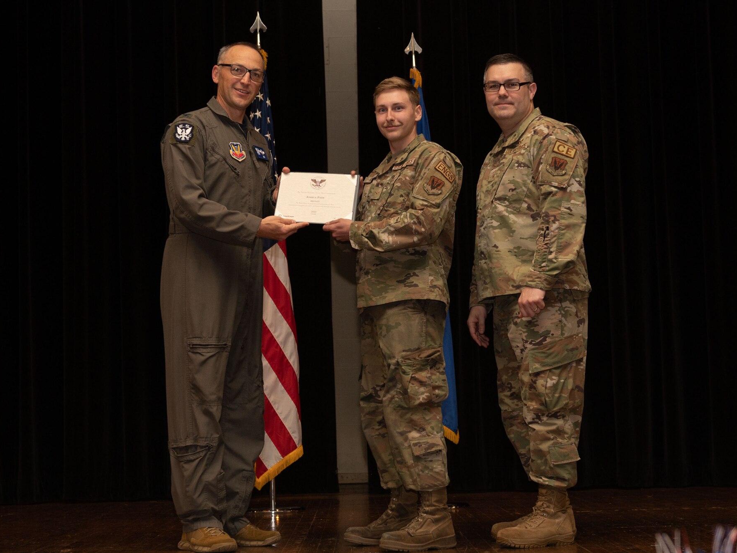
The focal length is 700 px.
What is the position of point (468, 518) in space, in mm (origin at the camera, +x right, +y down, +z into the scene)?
(477, 1155, 3351)

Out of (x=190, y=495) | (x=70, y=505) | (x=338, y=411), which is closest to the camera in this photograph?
(x=190, y=495)

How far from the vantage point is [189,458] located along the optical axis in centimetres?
254

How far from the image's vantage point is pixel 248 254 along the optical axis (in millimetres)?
2776

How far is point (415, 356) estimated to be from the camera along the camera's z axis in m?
2.57

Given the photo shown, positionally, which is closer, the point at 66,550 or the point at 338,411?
the point at 66,550

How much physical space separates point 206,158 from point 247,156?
18cm

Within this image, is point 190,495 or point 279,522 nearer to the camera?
point 190,495

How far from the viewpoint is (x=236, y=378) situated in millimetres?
2772

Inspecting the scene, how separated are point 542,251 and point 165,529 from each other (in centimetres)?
208

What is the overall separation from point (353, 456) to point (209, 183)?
269 cm

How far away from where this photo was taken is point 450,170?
2.72 m

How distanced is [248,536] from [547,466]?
118 centimetres

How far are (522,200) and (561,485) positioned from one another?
3.49ft

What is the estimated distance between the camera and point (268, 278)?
381 centimetres

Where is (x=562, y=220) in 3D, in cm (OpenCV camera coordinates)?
(71, -21, 258)

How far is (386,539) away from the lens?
2.49 m

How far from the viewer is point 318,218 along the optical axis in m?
2.72

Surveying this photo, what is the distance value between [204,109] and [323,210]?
0.66m

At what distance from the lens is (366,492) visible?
4.39m

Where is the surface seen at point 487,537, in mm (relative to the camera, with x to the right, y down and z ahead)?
(469, 1029, 2767)

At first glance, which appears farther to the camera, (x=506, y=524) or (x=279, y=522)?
(x=279, y=522)

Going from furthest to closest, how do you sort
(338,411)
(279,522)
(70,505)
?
1. (338,411)
2. (70,505)
3. (279,522)
